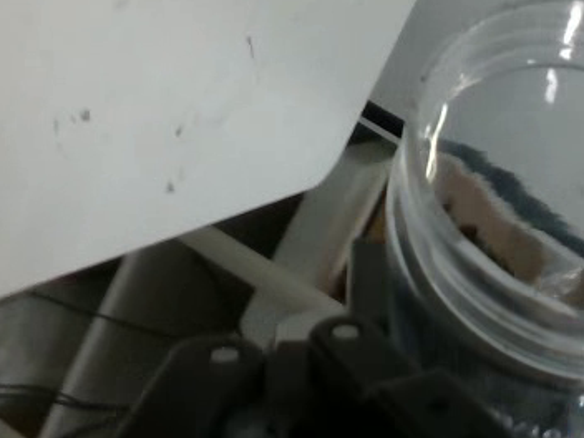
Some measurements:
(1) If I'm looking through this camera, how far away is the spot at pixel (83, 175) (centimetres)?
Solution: 53.5cm
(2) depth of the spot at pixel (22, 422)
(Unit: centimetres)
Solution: 163.5cm
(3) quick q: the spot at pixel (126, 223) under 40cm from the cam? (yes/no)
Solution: no
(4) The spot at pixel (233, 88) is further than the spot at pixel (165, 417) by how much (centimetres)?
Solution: 49.8cm
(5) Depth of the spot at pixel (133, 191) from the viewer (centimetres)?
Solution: 59.1cm
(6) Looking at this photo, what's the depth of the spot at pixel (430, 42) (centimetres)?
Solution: 122.0cm
